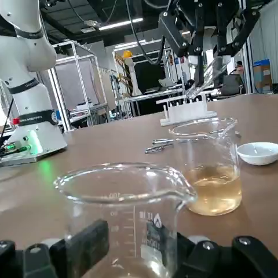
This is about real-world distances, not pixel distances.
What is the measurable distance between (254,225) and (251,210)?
27 mm

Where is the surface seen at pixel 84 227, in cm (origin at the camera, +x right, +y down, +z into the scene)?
(-2.9, 4.7, 12.0)

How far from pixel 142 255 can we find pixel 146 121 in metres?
0.981

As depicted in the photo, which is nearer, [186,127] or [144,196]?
[144,196]

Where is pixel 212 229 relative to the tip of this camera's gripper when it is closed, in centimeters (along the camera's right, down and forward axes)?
(8.2, 3.8, 7.3)

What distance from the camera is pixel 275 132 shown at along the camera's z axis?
49.6 centimetres

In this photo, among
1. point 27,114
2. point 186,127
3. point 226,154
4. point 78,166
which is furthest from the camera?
point 27,114

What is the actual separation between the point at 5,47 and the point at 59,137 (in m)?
0.316

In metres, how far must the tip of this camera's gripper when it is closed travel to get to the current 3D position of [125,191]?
0.019

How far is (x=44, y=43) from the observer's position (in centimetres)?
74.6

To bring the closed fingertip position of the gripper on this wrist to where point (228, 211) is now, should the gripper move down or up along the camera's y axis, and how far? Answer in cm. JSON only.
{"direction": "down", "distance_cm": 2.6}

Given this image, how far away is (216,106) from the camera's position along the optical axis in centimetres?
106.6

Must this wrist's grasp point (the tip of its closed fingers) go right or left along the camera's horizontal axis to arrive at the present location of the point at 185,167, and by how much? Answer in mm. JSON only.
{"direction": "right", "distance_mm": 58}

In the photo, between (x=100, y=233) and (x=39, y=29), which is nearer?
(x=100, y=233)

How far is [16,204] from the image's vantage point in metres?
0.404

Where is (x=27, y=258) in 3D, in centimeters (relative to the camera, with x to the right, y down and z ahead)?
(-4.7, 5.0, 9.4)

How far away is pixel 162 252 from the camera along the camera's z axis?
0.097 m

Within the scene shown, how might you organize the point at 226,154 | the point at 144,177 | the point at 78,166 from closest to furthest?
the point at 144,177 → the point at 226,154 → the point at 78,166

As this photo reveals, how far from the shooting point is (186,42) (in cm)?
32.3

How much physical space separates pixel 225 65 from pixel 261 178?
0.169m

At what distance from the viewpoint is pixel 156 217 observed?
0.120m

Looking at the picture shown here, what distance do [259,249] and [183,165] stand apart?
159 millimetres

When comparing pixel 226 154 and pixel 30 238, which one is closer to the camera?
pixel 226 154

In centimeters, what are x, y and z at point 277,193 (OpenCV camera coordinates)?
(16.7, 6.6, 26.6)

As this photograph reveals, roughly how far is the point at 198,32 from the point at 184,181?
0.245 m

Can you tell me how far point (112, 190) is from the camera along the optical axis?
153mm

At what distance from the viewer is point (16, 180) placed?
54.9 cm
